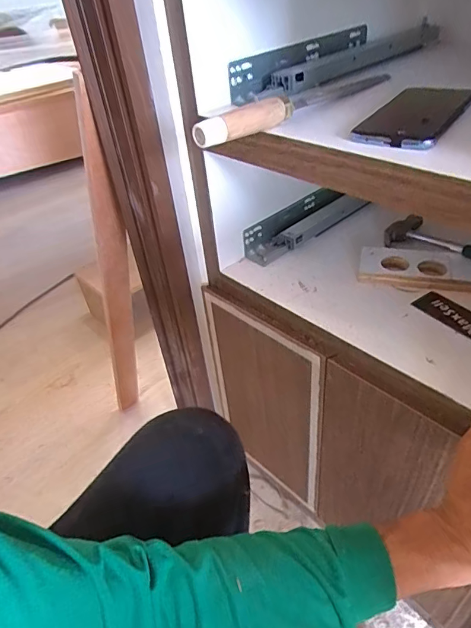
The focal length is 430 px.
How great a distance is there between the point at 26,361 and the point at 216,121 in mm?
1151

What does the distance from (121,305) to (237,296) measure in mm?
306

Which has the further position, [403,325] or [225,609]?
[403,325]

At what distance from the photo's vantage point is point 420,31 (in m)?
0.629

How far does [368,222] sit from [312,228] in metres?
0.087

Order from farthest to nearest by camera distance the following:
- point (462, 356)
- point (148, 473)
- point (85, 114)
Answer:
1. point (85, 114)
2. point (462, 356)
3. point (148, 473)

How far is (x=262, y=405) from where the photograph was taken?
73.5cm

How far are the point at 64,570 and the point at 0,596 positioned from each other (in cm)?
4.2

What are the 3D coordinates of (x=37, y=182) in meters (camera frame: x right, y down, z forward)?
(-1.149, -0.763, 2.509)

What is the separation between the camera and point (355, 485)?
1.985 ft

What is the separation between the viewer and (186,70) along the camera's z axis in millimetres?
473

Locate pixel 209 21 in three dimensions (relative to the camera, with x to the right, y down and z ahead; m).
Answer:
(-0.028, -0.306, 0.452)

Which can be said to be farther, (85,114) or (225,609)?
(85,114)

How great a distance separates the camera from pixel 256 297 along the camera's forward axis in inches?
23.18

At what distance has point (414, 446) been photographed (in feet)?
1.545

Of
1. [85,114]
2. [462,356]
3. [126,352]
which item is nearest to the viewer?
[462,356]

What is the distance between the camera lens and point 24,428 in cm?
107.0

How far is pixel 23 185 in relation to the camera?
8.226ft

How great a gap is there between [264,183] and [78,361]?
850mm

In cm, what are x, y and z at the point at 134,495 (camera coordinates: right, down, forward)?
(-9.3, 16.9, 40.1)

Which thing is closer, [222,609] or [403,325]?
[222,609]

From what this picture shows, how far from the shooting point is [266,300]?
0.577 m

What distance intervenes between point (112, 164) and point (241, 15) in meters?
0.261
